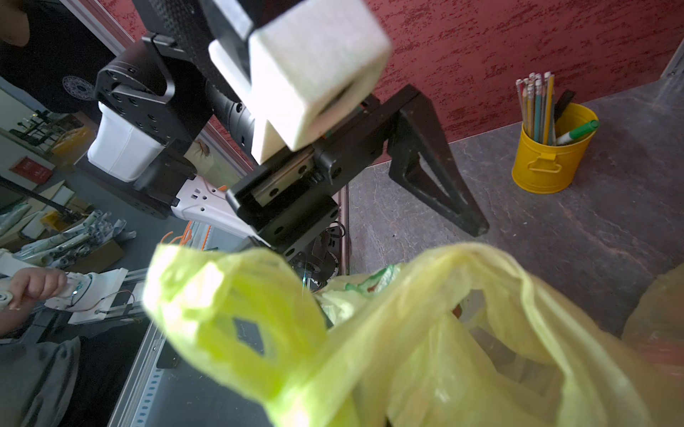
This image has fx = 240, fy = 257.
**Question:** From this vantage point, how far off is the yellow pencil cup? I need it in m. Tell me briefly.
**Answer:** Around 0.368 meters.

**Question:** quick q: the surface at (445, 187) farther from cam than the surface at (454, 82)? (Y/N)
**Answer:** N

